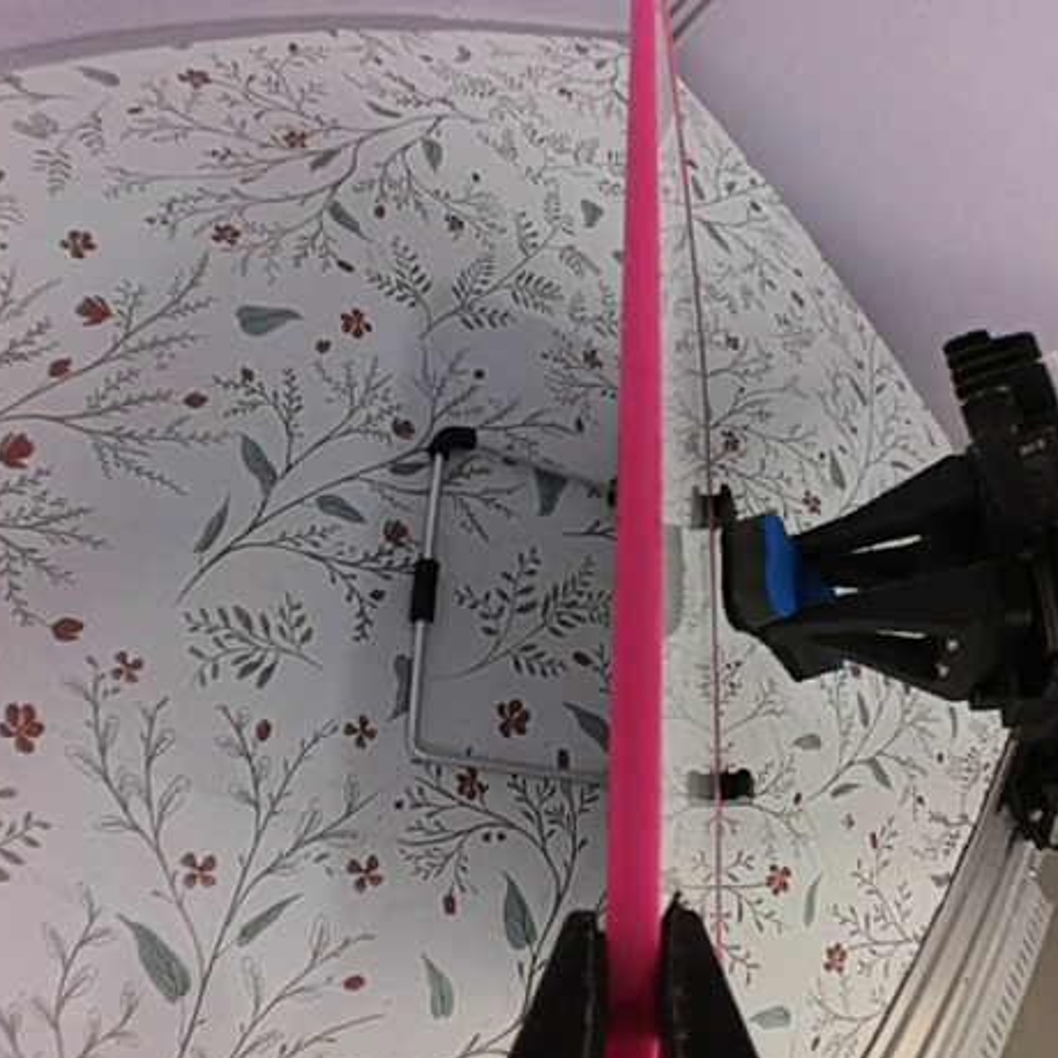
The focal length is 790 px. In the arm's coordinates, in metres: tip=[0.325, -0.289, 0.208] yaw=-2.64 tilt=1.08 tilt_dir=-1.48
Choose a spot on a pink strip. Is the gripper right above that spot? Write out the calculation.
Pink strip: pixel (632, 909)
Going straight down, the gripper lands at: (288, 913)
Offset right in the picture ≈ -0.008 m (as if seen from straight overhead; perspective puts the point's pixel right of the landing spot)
Offset up in the picture ≈ 0.004 m
Picture right, in the arm's axes = (cos(yaw), sin(yaw)) = (cos(-2.64), sin(-2.64)) = (-0.877, -0.481)
Picture up, in the arm's axes = (-sin(yaw), cos(yaw)) = (0.481, -0.877)
Move = offset right × picture right + offset up × picture up = -0.008 × (-0.877, -0.481) + 0.004 × (0.481, -0.877) = (0.009, 0.000) m
New position = tip + move = (0.325, -0.289) + (0.009, 0.000) = (0.334, -0.289) m
Distance to move = √(0.009² + 0.000²) = 0.009 m
Lined up (within 0.02 m)? 0.009 < 0.02, so yes
